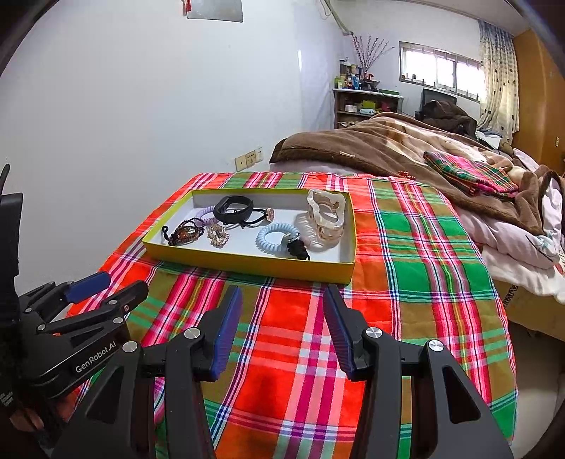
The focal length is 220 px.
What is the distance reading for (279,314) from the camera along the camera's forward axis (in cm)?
20.3

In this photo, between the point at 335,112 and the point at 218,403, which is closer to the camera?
the point at 218,403

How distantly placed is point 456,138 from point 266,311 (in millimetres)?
1808

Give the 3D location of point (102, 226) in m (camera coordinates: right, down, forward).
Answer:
(-0.754, -0.043, 0.687)

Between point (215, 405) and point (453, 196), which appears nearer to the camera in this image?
point (215, 405)

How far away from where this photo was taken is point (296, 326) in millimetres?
191

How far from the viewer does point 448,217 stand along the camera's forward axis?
0.985 feet

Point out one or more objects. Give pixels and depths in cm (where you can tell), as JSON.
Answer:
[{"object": "dark bead bracelet", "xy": [185, 231]}, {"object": "yellow-green tray", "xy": [247, 265], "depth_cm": 23.6}, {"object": "black band", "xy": [234, 209]}, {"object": "light blue coil tie", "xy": [276, 237]}, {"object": "gold bead bracelet", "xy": [218, 235]}]

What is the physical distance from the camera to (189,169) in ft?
3.22

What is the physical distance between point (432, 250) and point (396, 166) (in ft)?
1.29

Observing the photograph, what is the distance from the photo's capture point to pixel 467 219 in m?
0.39

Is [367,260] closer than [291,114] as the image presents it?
Yes

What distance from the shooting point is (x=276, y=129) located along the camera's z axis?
1.42 m

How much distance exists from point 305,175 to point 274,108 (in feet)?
3.86

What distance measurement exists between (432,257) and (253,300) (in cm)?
23.4

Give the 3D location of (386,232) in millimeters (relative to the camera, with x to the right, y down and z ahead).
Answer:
(149, -7, 285)

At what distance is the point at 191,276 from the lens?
0.25m

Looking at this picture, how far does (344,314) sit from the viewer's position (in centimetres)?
9.1
